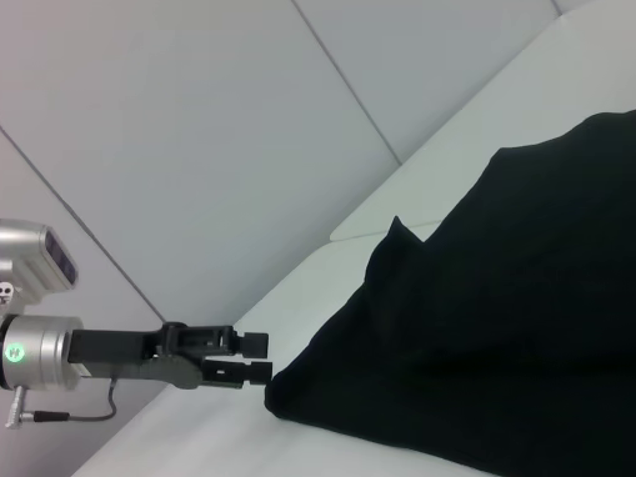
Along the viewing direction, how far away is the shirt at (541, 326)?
18.9in
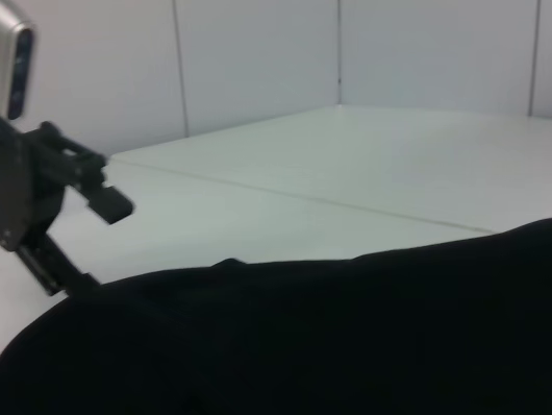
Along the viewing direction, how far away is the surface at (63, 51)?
38.1in
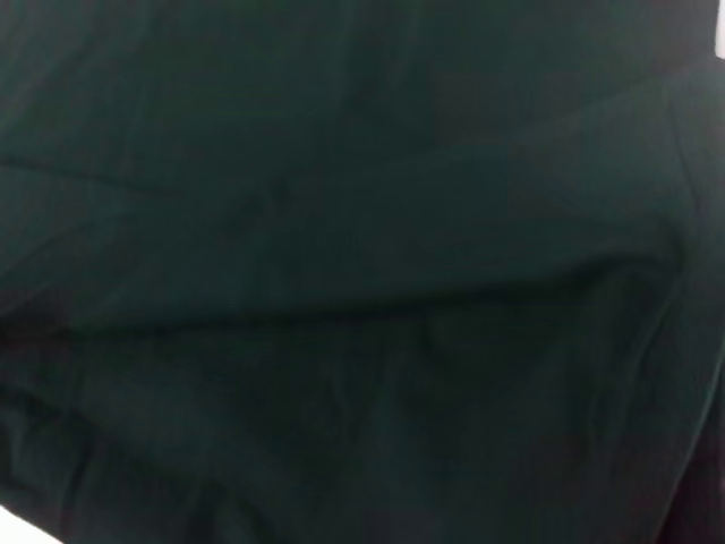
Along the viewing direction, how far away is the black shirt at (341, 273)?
10.7in
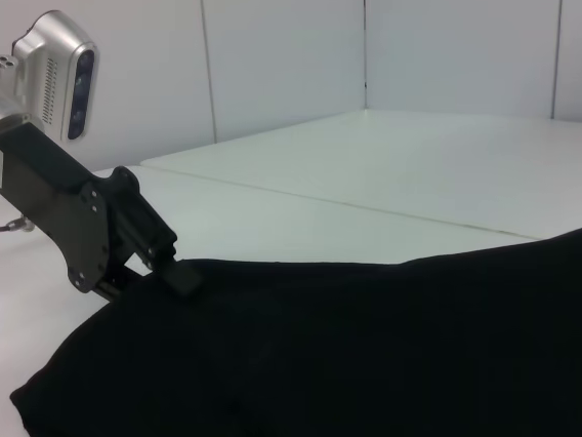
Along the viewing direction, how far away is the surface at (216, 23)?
43.2in
